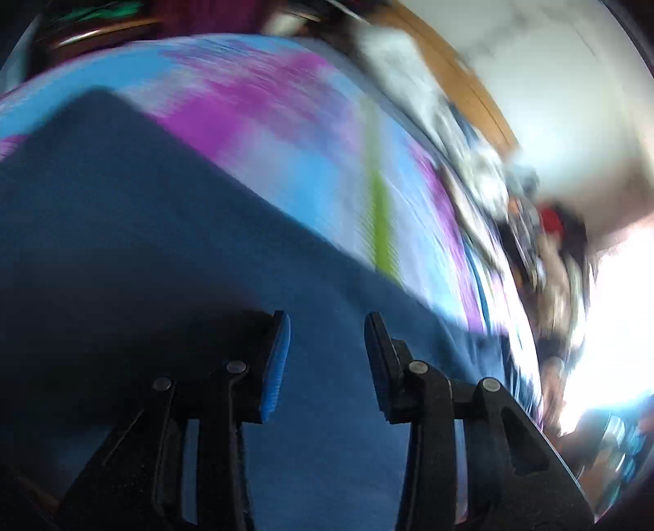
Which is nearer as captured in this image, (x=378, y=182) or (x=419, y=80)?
(x=378, y=182)

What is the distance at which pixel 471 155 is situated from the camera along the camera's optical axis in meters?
1.186

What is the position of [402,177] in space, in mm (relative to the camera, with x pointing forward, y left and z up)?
(419, -142, 152)

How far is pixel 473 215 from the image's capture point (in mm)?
682

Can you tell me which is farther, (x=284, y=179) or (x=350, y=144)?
(x=350, y=144)

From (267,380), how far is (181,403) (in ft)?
0.093

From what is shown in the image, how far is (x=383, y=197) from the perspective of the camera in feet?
1.021

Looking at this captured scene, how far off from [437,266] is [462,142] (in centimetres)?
115.3

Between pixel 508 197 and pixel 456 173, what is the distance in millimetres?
781

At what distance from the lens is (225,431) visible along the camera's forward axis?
0.160 ft

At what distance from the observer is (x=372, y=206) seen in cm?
27.5

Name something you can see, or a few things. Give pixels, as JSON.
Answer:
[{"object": "bedside", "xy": [551, 228]}]

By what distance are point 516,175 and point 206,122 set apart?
207.2 cm

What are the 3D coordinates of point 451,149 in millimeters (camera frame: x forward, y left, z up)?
(1063, -642, 569)

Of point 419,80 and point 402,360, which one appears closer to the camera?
point 402,360

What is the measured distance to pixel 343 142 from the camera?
31.6cm

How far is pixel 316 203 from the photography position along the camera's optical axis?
0.674ft

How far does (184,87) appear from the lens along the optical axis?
0.526ft
